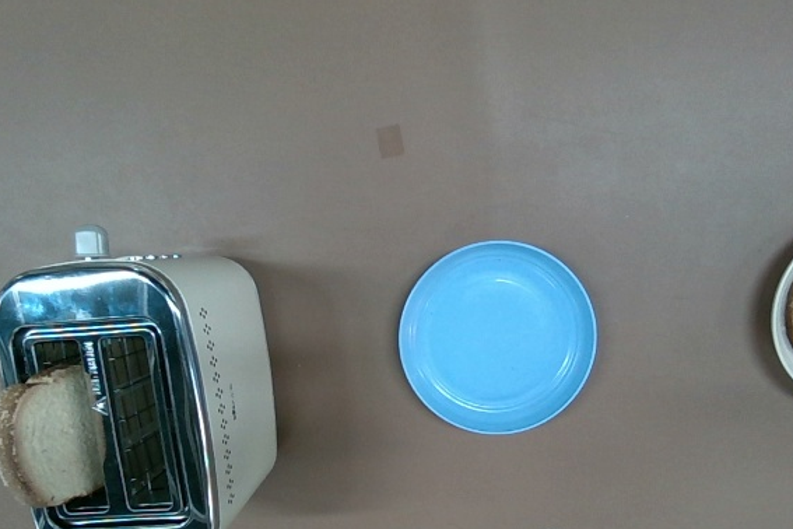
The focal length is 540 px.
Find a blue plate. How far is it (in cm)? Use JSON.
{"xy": [497, 326], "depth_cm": 55.7}
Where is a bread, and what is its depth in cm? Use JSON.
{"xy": [49, 441], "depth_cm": 39.1}
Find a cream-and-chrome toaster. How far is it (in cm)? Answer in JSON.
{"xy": [164, 329], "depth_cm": 39.6}
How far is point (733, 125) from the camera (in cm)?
52.3
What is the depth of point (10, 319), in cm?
40.2
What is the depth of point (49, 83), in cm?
54.5
